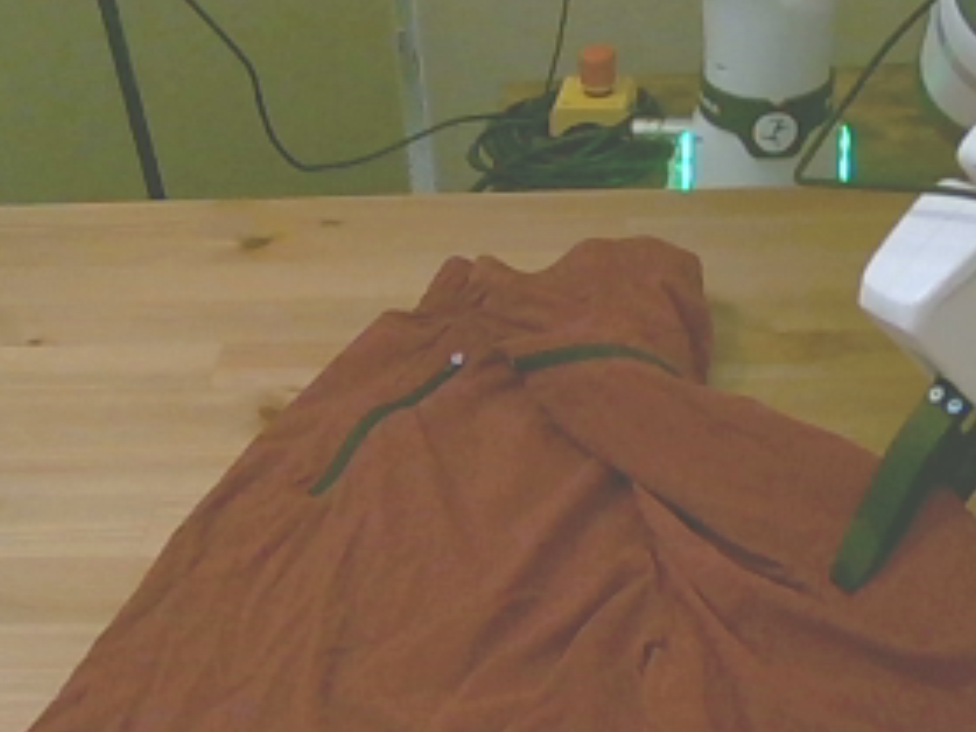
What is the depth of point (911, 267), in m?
0.56
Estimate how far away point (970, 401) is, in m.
0.60
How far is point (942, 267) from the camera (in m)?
0.55
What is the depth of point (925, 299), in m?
0.55
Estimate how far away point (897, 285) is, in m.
0.56
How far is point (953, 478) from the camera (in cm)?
61.7
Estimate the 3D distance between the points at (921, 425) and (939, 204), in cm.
10.6
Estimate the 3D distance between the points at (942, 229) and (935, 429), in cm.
10.0
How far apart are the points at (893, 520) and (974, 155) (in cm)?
16.5
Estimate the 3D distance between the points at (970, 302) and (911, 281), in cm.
3.0
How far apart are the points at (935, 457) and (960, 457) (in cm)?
1.7
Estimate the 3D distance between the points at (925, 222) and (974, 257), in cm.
2.9
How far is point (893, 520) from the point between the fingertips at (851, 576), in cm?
3.6
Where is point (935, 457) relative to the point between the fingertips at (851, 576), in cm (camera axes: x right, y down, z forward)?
3.3, -5.7, -1.9
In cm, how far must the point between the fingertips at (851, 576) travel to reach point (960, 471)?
6.9
